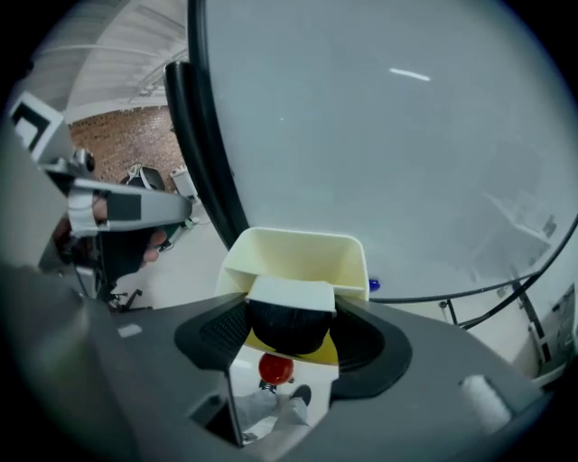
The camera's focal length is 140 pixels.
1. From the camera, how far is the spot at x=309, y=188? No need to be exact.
roughly 4 inches
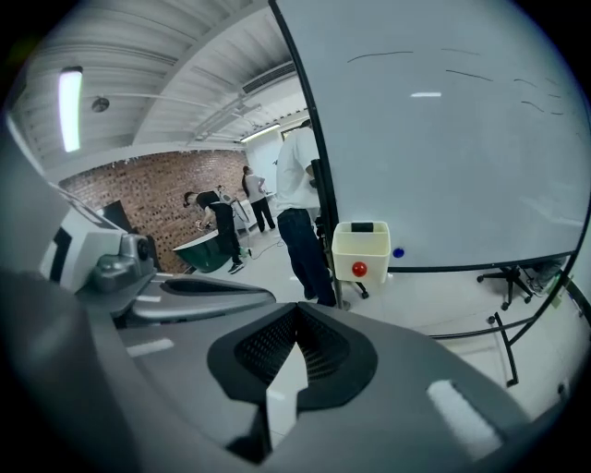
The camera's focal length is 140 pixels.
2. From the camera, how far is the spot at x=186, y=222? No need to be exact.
roughly 104 inches
